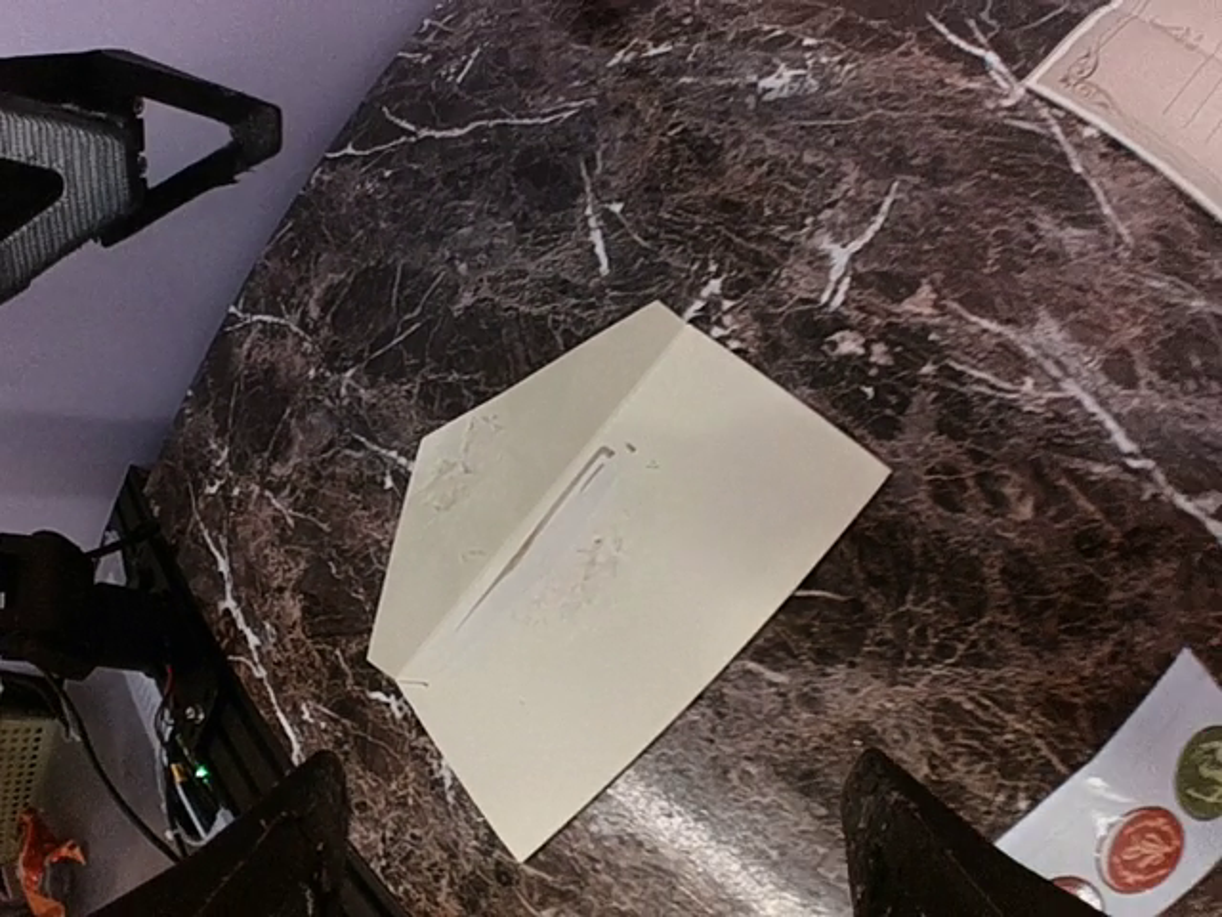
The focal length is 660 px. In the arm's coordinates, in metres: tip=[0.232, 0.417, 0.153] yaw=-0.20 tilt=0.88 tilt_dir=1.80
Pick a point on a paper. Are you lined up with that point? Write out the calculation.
Paper: pixel (604, 526)
Where the gripper would land, going straight down: (780, 723)
Gap right in the image ≈ -0.068 m
Gap up in the image ≈ 0.081 m
Image right, in the arm's axes = (cos(yaw), sin(yaw)) = (cos(-0.20), sin(-0.20)) = (0.980, -0.199)
Image up, in the arm's axes = (-sin(yaw), cos(yaw)) = (0.199, 0.980)
Move = gap right × image right + gap up × image up = -0.068 × (0.980, -0.199) + 0.081 × (0.199, 0.980) = (-0.051, 0.093) m
Goal = tip + move = (0.232, 0.417) + (-0.051, 0.093) = (0.181, 0.510) m
Distance to move = √((-0.051)² + 0.093²) = 0.106 m
Lined up (within 0.02 m)? 0.106 ≥ 0.02, so no
